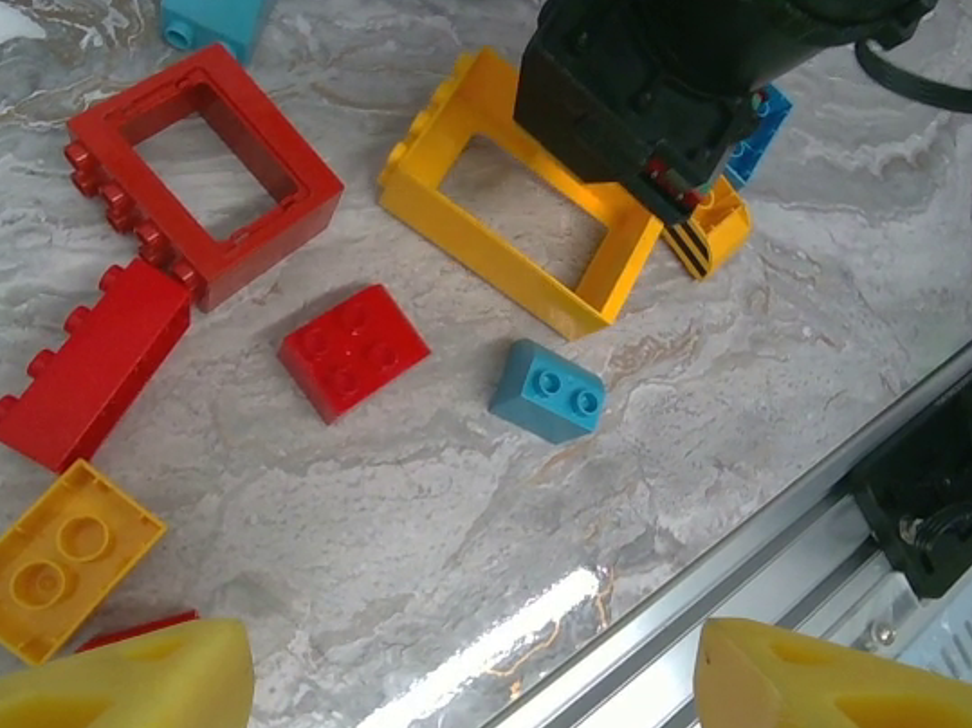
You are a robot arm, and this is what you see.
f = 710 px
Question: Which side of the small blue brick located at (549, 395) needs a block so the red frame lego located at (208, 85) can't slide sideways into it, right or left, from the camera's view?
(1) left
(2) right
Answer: 1

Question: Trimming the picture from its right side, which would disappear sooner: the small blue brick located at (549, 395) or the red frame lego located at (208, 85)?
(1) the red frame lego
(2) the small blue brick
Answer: 2

